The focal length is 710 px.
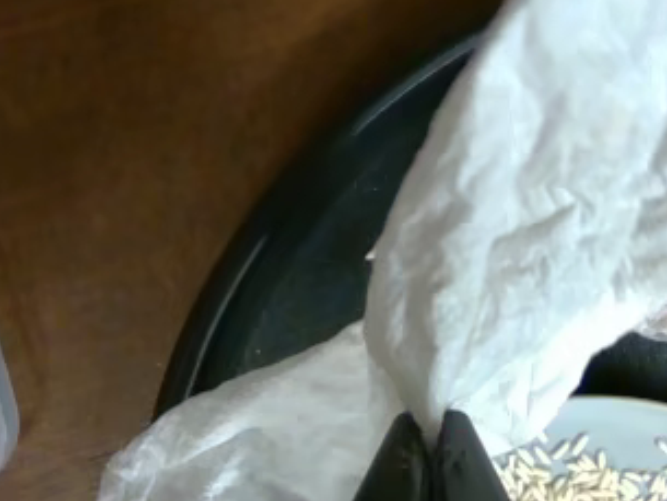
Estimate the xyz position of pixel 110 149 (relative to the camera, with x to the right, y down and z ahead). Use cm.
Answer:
(-6.5, -3.0, 22.0)

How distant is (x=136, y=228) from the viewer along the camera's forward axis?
223 mm

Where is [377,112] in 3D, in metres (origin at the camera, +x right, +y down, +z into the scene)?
(0.012, -0.037, 0.191)

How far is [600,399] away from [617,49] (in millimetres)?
100

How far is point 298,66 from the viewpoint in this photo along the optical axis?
20.9 centimetres

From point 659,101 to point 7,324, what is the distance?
201 millimetres

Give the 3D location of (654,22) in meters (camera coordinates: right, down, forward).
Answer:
(0.085, -0.060, 0.174)

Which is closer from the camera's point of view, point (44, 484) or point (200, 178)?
point (200, 178)

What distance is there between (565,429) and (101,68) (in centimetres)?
17.3

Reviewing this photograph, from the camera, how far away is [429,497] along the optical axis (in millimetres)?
80

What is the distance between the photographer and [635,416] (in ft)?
0.660

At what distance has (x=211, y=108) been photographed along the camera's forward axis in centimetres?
21.4

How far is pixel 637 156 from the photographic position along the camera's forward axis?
17.3 cm

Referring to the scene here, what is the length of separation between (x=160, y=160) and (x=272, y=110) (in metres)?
0.037

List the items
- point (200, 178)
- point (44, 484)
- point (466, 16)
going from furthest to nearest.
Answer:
1. point (44, 484)
2. point (200, 178)
3. point (466, 16)

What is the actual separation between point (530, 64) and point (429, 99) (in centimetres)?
3.4

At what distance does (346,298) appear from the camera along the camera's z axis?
0.214m

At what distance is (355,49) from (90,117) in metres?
0.081

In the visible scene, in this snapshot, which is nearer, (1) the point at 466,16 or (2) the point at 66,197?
(1) the point at 466,16

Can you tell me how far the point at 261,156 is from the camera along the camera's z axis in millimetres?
215

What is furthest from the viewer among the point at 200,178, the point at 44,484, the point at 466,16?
the point at 44,484

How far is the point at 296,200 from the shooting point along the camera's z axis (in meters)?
0.200
